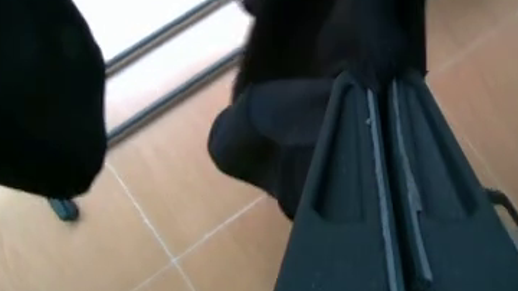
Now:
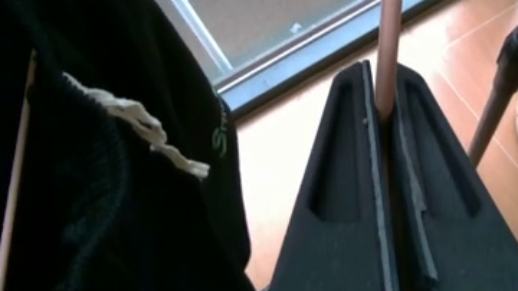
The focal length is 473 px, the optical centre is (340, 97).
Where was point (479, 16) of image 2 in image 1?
out of view
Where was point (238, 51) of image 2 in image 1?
out of view
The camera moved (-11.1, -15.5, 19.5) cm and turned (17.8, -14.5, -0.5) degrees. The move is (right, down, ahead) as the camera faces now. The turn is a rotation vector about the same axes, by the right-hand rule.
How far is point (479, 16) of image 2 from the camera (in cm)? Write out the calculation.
In image 1: out of view, so can't triangulate
Depth ≈ 132.5 cm
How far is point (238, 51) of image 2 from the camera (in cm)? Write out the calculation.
In image 1: out of view, so can't triangulate
Depth ≈ 113.9 cm
